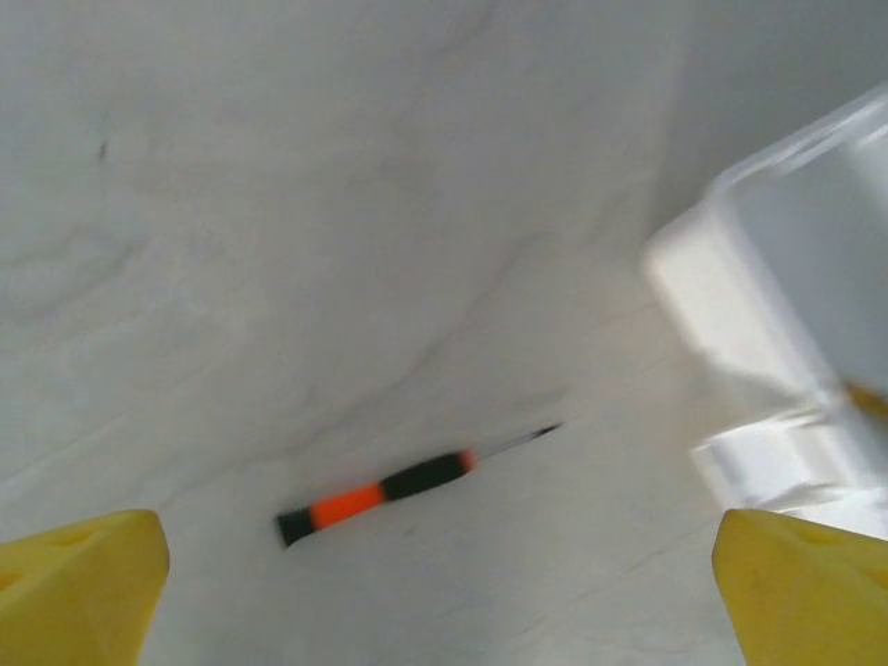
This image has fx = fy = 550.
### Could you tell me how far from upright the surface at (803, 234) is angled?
about 90 deg

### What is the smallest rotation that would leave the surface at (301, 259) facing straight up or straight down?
about 0 deg

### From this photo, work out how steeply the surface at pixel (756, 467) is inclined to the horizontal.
about 42 deg

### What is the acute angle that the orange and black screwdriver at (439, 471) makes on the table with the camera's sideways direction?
about 20 deg

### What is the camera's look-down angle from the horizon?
about 75 deg

